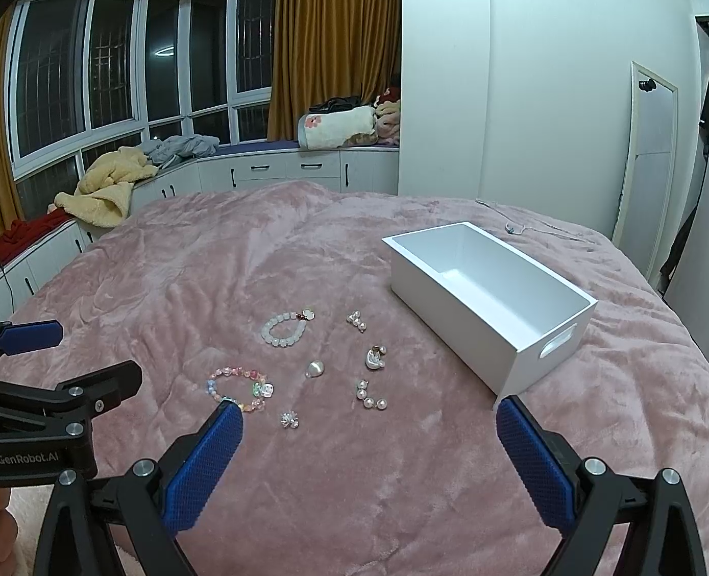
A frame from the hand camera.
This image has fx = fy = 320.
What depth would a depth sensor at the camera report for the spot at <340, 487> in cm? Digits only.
26.1
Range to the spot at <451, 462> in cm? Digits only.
28.1
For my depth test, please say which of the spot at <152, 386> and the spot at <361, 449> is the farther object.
spot at <152, 386>
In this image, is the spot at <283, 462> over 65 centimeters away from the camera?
No
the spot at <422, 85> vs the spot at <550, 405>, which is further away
spot at <422, 85>
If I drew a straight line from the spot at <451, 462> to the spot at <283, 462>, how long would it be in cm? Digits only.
17.5
